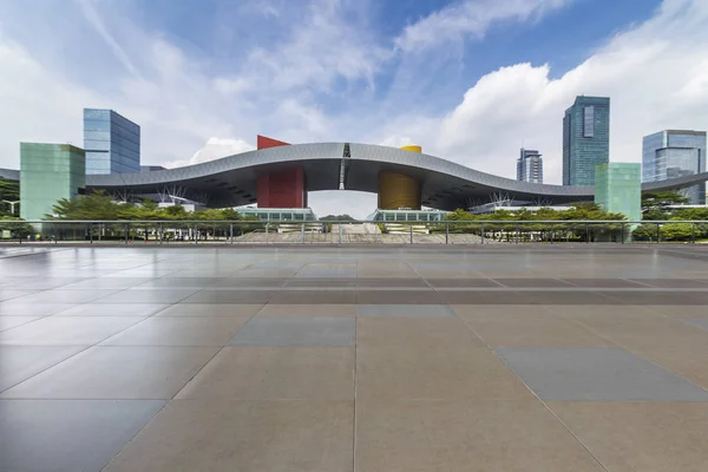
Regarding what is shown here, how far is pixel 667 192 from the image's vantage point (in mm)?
72938

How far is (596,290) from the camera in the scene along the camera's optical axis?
675 centimetres

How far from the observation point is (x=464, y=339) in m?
3.95

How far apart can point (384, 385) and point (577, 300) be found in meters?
4.58

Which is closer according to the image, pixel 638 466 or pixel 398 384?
pixel 638 466

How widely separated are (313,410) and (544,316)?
3.73m

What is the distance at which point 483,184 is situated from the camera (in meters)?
73.1

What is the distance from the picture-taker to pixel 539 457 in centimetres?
194

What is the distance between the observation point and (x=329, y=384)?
285cm

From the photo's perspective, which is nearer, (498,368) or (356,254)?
(498,368)

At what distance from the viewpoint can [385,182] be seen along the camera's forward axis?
7950 cm

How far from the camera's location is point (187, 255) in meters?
13.8

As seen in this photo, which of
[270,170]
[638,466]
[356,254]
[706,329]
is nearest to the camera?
[638,466]

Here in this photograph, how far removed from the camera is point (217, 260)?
12.2 metres

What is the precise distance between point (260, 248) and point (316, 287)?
11632mm

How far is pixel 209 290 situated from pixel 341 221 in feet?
42.2

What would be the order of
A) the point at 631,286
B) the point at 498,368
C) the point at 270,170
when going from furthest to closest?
the point at 270,170, the point at 631,286, the point at 498,368

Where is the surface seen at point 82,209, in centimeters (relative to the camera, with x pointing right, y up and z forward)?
(-3318, 324, 4509)

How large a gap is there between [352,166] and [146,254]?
63030 millimetres

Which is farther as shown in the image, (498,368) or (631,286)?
(631,286)

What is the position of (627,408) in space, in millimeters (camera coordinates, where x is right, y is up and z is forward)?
(1804, -1142, 2441)

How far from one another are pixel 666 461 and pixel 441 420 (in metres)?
1.13

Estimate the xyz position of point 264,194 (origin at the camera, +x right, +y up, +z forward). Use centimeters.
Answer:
(-1813, 853, 7525)
